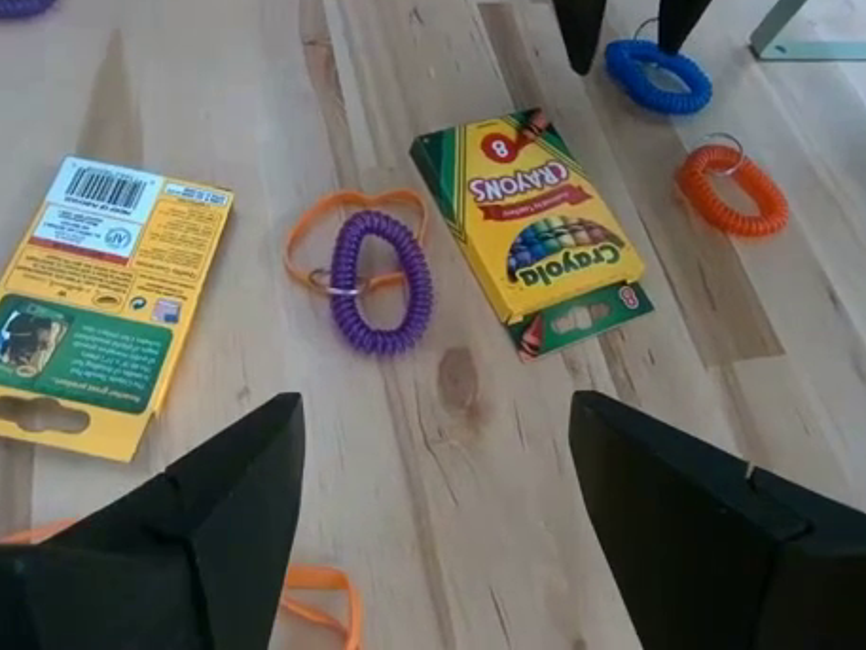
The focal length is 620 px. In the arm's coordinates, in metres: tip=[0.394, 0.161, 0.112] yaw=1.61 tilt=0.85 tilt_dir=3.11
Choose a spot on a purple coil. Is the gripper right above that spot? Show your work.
Purple coil: pixel (372, 340)
Spot straight below the gripper: (393, 516)
Offset right in the picture ≈ -0.010 m
Offset up in the picture ≈ 0.063 m
Picture right, in the arm's axes = (cos(yaw), sin(yaw)) = (cos(1.61), sin(1.61)) = (-0.039, 0.999)
Picture up, in the arm's axes = (-sin(yaw), cos(yaw)) = (-0.999, -0.039)
Move = offset right × picture right + offset up × picture up = -0.010 × (-0.039, 0.999) + 0.063 × (-0.999, -0.039) = (-0.063, -0.012) m
Target = tip + move = (0.394, 0.161) + (-0.063, -0.012) = (0.331, 0.149) m
Length of the move = √((-0.063)² + (-0.012)²) = 0.064 m
Lined up (within 0.02 m)? 0.064 ≥ 0.02, so no
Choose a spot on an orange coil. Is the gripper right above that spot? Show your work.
Orange coil: pixel (713, 158)
Spot straight below the gripper: (393, 516)
Offset right in the picture ≈ 0.162 m
Offset up in the picture ≈ 0.177 m
Picture right, in the arm's axes = (cos(yaw), sin(yaw)) = (cos(1.61), sin(1.61)) = (-0.039, 0.999)
Picture up, in the arm's axes = (-sin(yaw), cos(yaw)) = (-0.999, -0.039)
Move = offset right × picture right + offset up × picture up = 0.162 × (-0.039, 0.999) + 0.177 × (-0.999, -0.039) = (-0.183, 0.155) m
Target = tip + move = (0.394, 0.161) + (-0.183, 0.155) = (0.211, 0.316) m
Length of the move = √((-0.183)² + 0.155²) = 0.240 m
Lined up (within 0.02 m)? 0.240 ≥ 0.02, so no
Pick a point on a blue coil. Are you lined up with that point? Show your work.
Blue coil: pixel (633, 54)
Spot straight below the gripper: (393, 516)
Offset right in the picture ≈ 0.132 m
Offset up in the picture ≈ 0.245 m
Picture right, in the arm's axes = (cos(yaw), sin(yaw)) = (cos(1.61), sin(1.61)) = (-0.039, 0.999)
Picture up, in the arm's axes = (-sin(yaw), cos(yaw)) = (-0.999, -0.039)
Move = offset right × picture right + offset up × picture up = 0.132 × (-0.039, 0.999) + 0.245 × (-0.999, -0.039) = (-0.250, 0.122) m
Target = tip + move = (0.394, 0.161) + (-0.250, 0.122) = (0.144, 0.283) m
Length of the move = √((-0.250)² + 0.122²) = 0.278 m
Lined up (within 0.02 m)? 0.278 ≥ 0.02, so no
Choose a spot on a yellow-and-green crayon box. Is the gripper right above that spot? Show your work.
Yellow-and-green crayon box: pixel (550, 252)
Spot straight below the gripper: (393, 516)
Offset right in the picture ≈ 0.066 m
Offset up in the picture ≈ 0.108 m
Picture right, in the arm's axes = (cos(yaw), sin(yaw)) = (cos(1.61), sin(1.61)) = (-0.039, 0.999)
Picture up, in the arm's axes = (-sin(yaw), cos(yaw)) = (-0.999, -0.039)
Move = offset right × picture right + offset up × picture up = 0.066 × (-0.039, 0.999) + 0.108 × (-0.999, -0.039) = (-0.110, 0.062) m
Target = tip + move = (0.394, 0.161) + (-0.110, 0.062) = (0.284, 0.223) m
Length of the move = √((-0.110)² + 0.062²) = 0.126 m
Lined up (within 0.02 m)? 0.126 ≥ 0.02, so no
